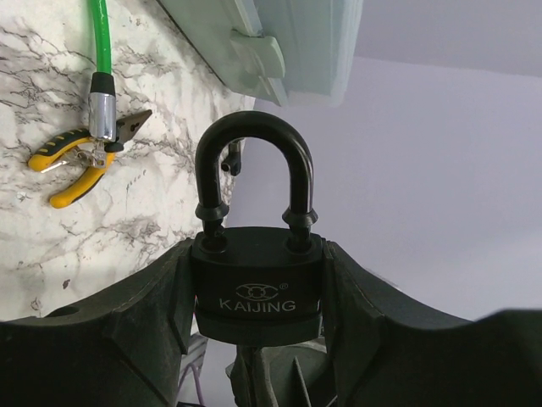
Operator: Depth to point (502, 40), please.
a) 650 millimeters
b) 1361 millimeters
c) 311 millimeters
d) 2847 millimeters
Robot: a
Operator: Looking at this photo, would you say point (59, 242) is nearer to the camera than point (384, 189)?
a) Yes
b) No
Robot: a
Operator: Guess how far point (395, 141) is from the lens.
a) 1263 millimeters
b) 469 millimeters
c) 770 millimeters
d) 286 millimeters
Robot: c
